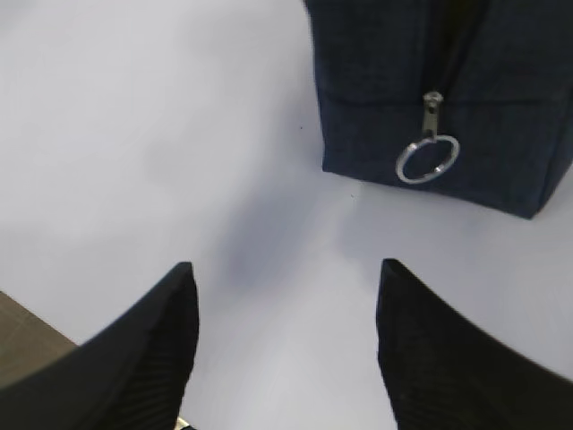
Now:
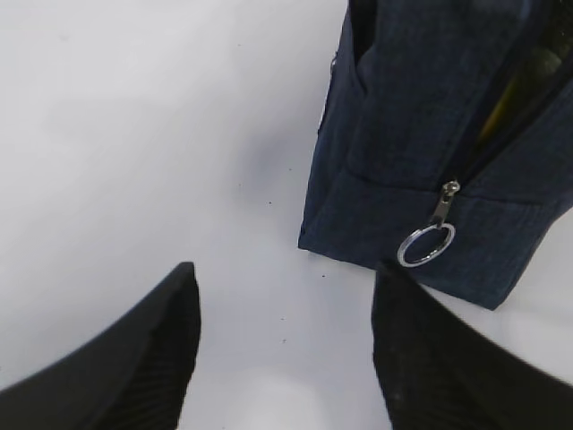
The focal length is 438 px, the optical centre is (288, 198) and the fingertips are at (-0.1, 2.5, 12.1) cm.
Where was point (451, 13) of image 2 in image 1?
out of view
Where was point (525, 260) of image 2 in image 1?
[554, 162]
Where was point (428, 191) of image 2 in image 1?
[410, 104]
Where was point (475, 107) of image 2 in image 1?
[426, 8]
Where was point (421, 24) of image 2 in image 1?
out of view
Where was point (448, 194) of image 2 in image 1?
[431, 106]
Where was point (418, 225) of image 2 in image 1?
[411, 139]
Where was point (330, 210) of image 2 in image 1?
[329, 134]
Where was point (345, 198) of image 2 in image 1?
[332, 124]
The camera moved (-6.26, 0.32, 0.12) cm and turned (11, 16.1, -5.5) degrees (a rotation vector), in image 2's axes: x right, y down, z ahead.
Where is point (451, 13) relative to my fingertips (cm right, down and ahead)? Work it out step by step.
Same point in image 1: out of view, so can't triangulate
Depth ≈ 13.9 cm
Right of the camera = (x − centre x) × depth ÷ focal length = (451 − 288) × 13.9 ÷ 438 = 5.2 cm
Down from the camera = (y − centre y) × depth ÷ focal length = (13 − 198) × 13.9 ÷ 438 = -5.9 cm
Offset = (right, down, depth) − fingertips = (5.2, -5.9, 13.9) − (-0.1, 2.5, 12.1) = (5.3, -8.4, 1.8) cm
Between the fingers? no
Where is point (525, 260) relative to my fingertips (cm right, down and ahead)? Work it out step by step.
Same point in image 1: (554, 162)
Lens distortion: small
With the camera's turn undone = (554, 162) rotated by (-11, -16.1, 5.5) degrees = (406, 264)
Parallax in x = 406 − 525 = -119 px
Pixels from centre = 406 − 288 = 118 px
Depth = (focal length × move right − pixels from centre × move ahead) ÷ parallax = (438 × (-6.26) − 118 × 0.12) ÷ (-119) = (-2741.88 − 14.16) ÷ (-119) = -2756.04 ÷ (-119) = 23.2 cm
Right of the camera = (x − centre x) × depth ÷ focal length = (525 − 288) × 23.2 ÷ 438 = 12.6 cm
Down from the camera = (y − centre y) × depth ÷ focal length = (260 − 198) × 23.2 ÷ 438 = 3.3 cm
Offset = (right, down, depth) − fingertips = (12.6, 3.3, 23.2) − (-0.1, 2.5, 12.1) = (12.7, 0.8, 11.1) cm
Between the fingers? no
